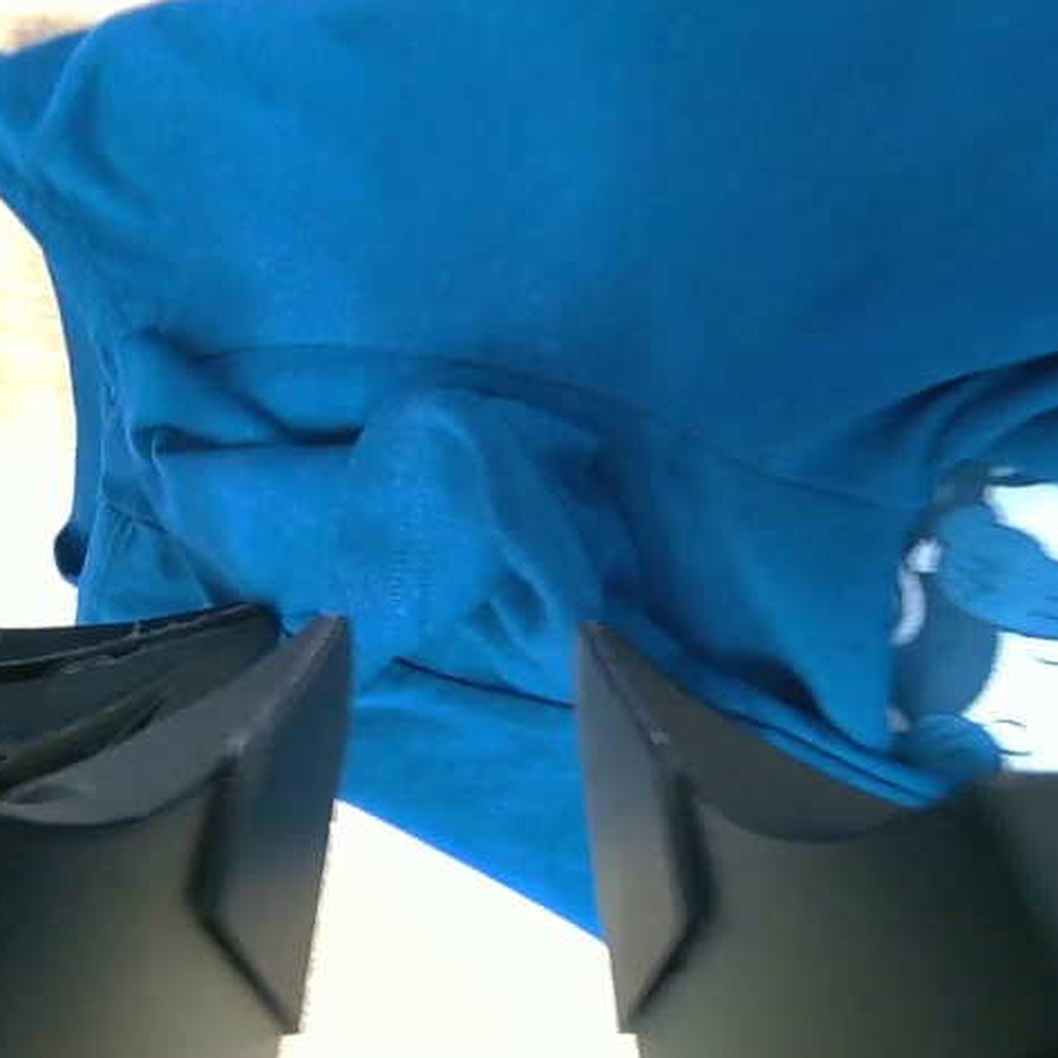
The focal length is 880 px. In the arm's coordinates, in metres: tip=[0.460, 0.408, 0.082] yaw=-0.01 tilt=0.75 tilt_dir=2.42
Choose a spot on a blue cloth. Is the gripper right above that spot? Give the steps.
Blue cloth: pixel (499, 323)
Where the gripper would land: (549, 571)
Error right in the picture ~ -0.023 m
Error up in the picture ~ 0.043 m
Picture right, in the arm's axes = (cos(yaw), sin(yaw)) = (cos(-0.01), sin(-0.01)) = (1.000, -0.010)
Picture up, in the arm's axes = (-sin(yaw), cos(yaw)) = (0.010, 1.000)
Move = error right * picture right + error up * picture up = -0.023 * (1.000, -0.010) + 0.043 * (0.010, 1.000) = (-0.023, 0.043) m
Goal = tip + move = (0.460, 0.408) + (-0.023, 0.043) = (0.437, 0.451) m
Distance to move = sqrt((-0.023)**2 + 0.043**2) = 0.049 m
Lined up (within 0.02 m)? 0.049 >= 0.02, so no
